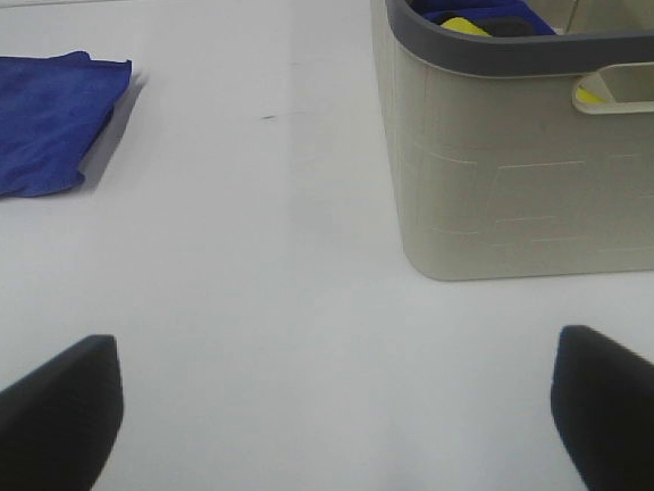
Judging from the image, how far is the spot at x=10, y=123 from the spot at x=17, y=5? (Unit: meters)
roughly 0.260 meters
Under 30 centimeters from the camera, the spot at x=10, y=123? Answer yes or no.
no
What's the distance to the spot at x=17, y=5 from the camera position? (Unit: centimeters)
It's roughly 71.2 centimeters from the lens.
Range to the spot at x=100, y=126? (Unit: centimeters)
The depth is 53.8 centimeters.
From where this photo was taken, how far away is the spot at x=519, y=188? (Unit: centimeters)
Close to 33.2 centimeters.
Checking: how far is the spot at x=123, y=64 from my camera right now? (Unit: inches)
I'd estimate 23.2 inches.
